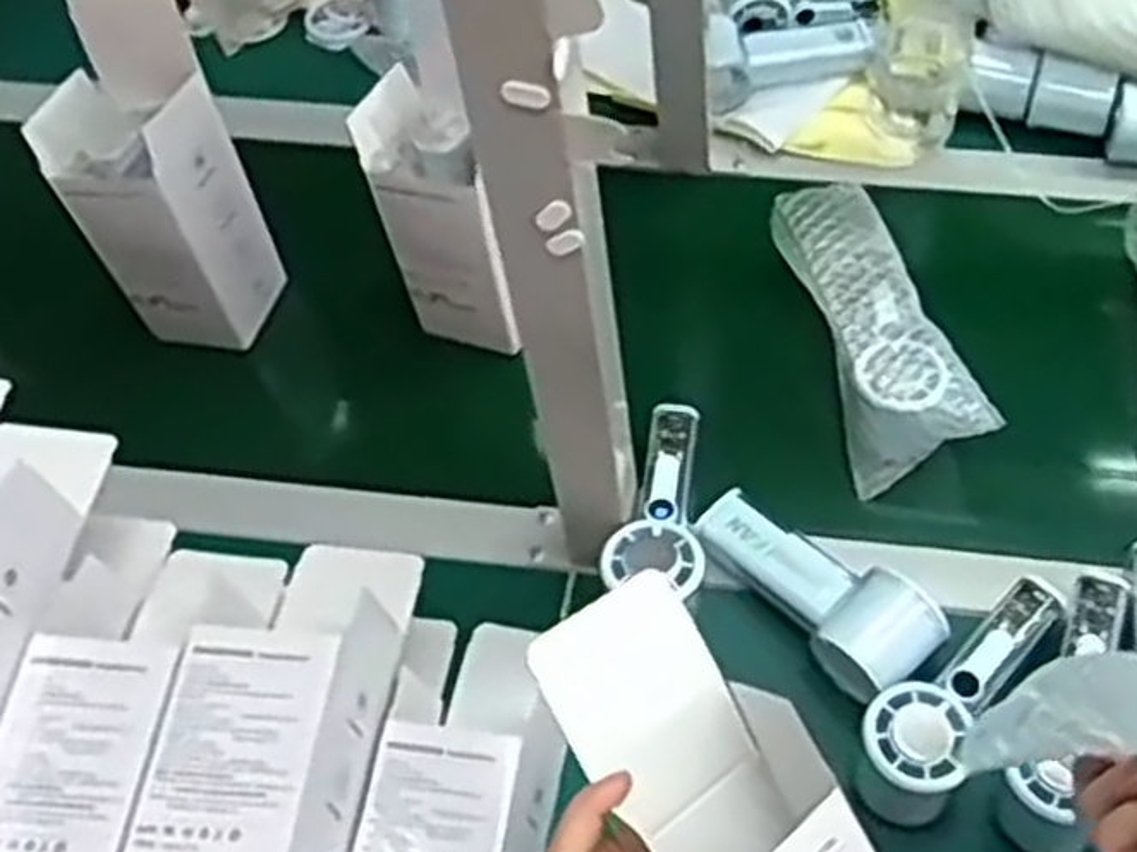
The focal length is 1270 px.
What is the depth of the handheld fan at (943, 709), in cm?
69.2
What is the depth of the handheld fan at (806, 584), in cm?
73.9
